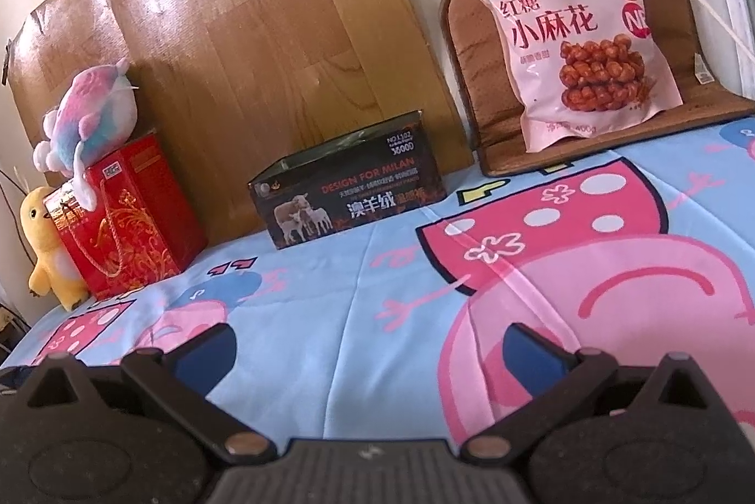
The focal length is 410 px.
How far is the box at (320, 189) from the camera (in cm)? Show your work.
True span ≈ 20.1 cm
Edge pixels: (256, 210), (433, 154)
Apparent span = √((433 - 256)² + (210 - 154)²) = 186 px
Depth = focal length · true span / apparent span = 410 · 20.1 / 186 = 44.3 cm
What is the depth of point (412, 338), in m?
0.226
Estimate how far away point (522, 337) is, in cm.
11.7
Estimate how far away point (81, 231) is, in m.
0.507
